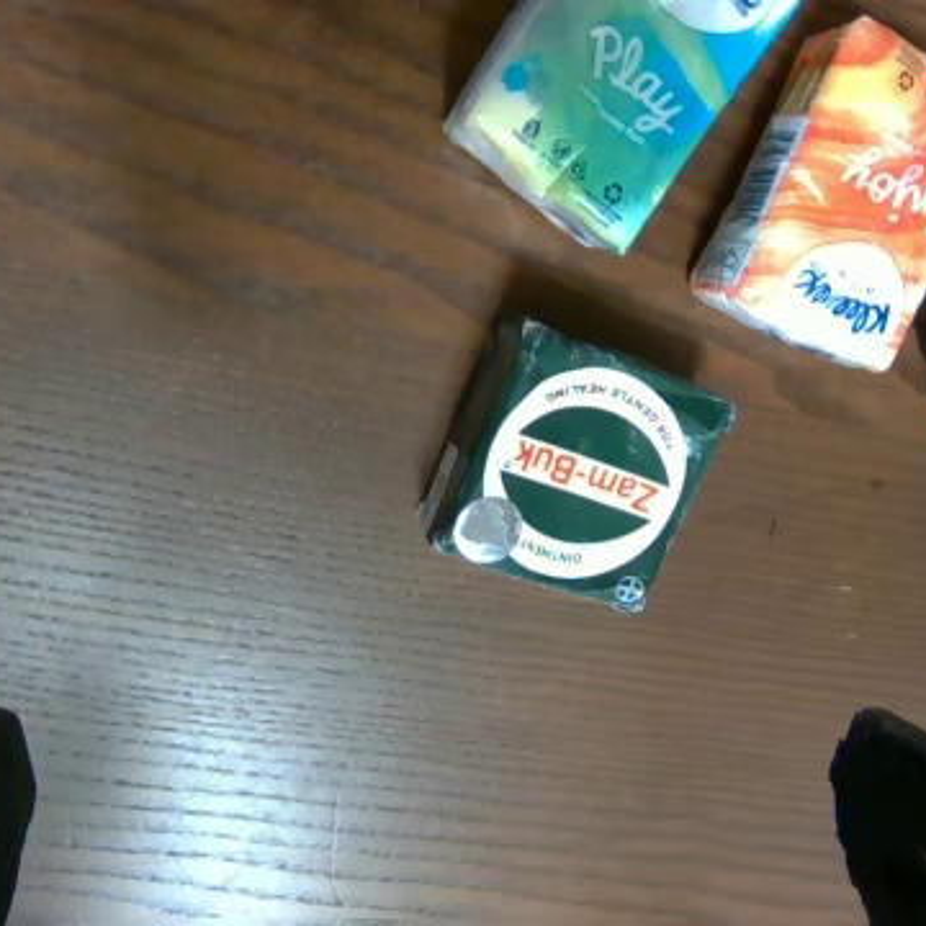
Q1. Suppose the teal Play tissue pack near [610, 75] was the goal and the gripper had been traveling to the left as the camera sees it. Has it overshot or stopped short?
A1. overshot

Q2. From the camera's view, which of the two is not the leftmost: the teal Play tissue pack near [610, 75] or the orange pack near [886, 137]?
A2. the orange pack

